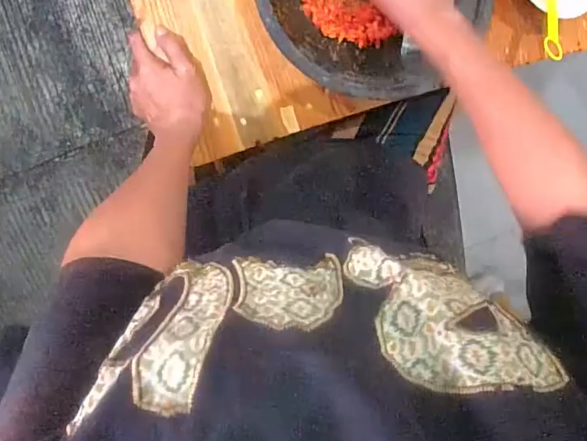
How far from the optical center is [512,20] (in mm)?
547

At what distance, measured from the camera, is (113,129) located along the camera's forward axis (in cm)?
121.5

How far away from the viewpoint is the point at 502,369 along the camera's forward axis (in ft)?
0.578

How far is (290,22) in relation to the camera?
461mm

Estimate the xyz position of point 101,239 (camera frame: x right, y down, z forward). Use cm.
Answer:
(-12.1, 1.1, 29.6)

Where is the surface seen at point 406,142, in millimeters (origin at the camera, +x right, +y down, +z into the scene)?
(140, -97, 601)

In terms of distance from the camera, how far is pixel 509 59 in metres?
0.559

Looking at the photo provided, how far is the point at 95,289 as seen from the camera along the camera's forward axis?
0.258 meters

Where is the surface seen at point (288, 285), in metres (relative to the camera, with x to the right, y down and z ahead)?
(-0.002, 0.030, 0.234)

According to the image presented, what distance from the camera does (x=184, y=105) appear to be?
0.484 m

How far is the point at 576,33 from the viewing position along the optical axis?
56.1cm

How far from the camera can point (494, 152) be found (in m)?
0.330
